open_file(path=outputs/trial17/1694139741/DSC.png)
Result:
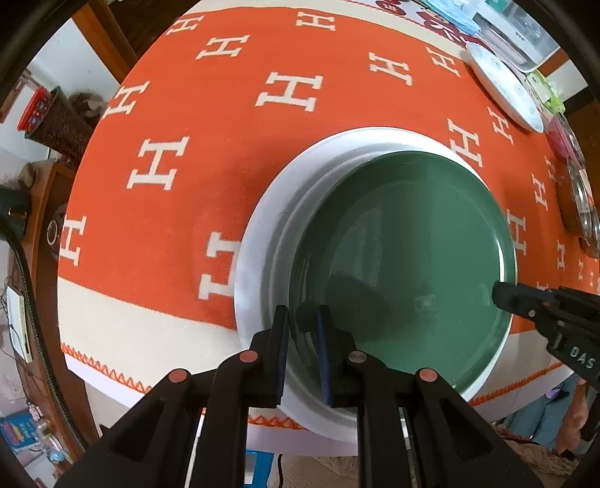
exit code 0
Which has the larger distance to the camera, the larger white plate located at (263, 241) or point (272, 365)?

larger white plate located at (263, 241)

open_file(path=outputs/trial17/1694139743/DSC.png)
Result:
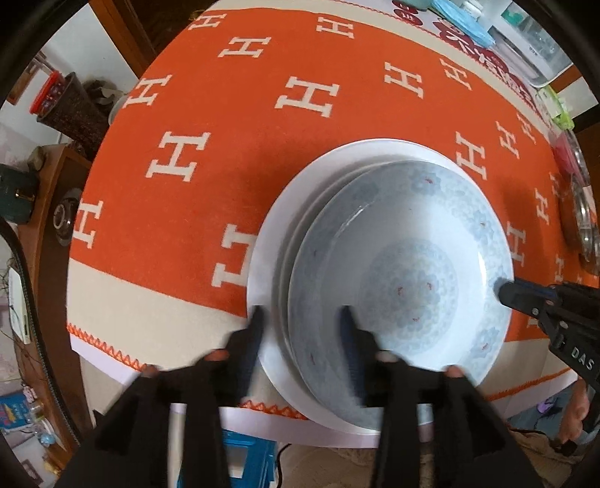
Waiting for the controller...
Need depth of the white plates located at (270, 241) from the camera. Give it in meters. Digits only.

0.135

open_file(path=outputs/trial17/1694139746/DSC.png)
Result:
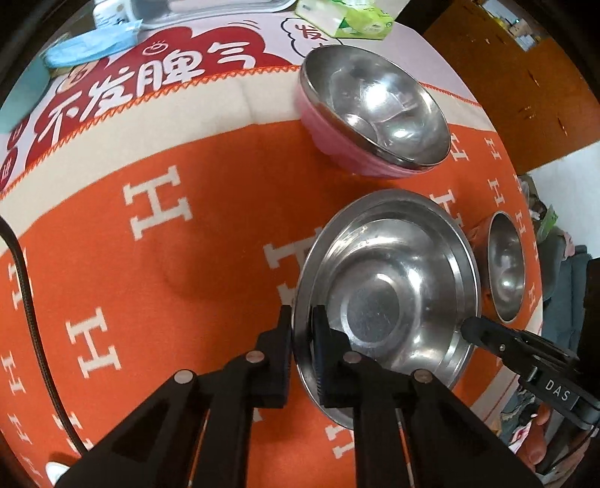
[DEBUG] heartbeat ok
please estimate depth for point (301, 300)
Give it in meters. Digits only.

0.103

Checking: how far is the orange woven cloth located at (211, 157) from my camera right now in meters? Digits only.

0.151

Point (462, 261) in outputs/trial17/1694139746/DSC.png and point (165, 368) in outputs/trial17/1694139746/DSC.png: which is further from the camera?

point (462, 261) in outputs/trial17/1694139746/DSC.png

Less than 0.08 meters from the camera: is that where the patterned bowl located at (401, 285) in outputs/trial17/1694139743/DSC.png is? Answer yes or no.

no

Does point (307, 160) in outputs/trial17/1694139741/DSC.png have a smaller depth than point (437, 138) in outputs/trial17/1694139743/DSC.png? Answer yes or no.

yes

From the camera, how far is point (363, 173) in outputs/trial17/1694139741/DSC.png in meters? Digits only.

0.124

